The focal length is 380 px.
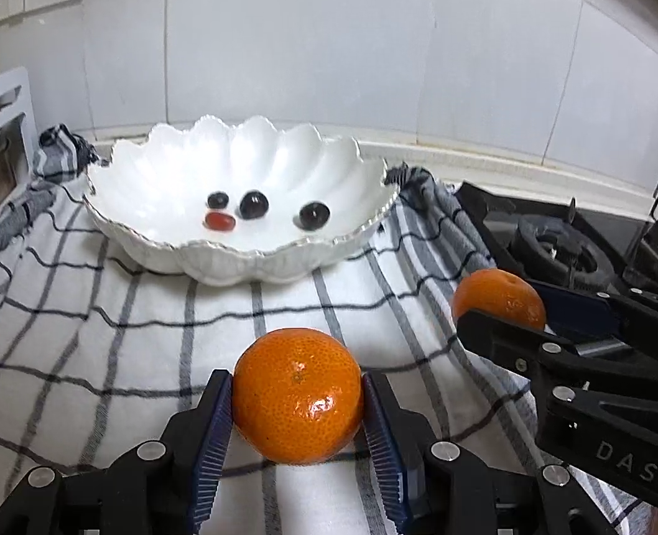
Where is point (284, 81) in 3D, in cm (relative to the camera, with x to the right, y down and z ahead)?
(-5.1, -23.2, 43.3)

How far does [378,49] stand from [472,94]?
0.15m

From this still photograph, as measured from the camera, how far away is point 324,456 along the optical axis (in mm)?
105

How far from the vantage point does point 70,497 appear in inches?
2.14

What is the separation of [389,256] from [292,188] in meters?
0.14

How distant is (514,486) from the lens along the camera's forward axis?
0.216 ft

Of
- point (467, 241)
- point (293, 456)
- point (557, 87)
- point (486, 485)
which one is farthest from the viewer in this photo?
point (557, 87)

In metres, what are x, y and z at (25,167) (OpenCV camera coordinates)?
(-0.375, -0.131, 0.354)

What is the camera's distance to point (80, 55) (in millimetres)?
344

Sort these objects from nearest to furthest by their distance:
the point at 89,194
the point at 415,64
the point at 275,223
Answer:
the point at 89,194
the point at 275,223
the point at 415,64

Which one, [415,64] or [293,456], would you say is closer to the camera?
[293,456]

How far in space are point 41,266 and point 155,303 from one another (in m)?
0.13

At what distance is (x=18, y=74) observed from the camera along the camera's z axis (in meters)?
0.29

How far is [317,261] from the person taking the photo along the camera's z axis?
0.27 m

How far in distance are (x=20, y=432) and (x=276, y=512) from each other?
16.3 centimetres

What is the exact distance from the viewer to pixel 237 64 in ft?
1.34

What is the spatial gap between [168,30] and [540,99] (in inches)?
21.15

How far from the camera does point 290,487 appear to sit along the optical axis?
17.7 centimetres

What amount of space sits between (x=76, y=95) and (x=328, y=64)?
326 mm

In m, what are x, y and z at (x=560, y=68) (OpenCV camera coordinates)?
(0.372, -0.315, 0.463)

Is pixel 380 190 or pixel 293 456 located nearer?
pixel 293 456

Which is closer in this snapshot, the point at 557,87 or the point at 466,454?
the point at 466,454

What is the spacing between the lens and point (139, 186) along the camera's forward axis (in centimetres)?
34.4
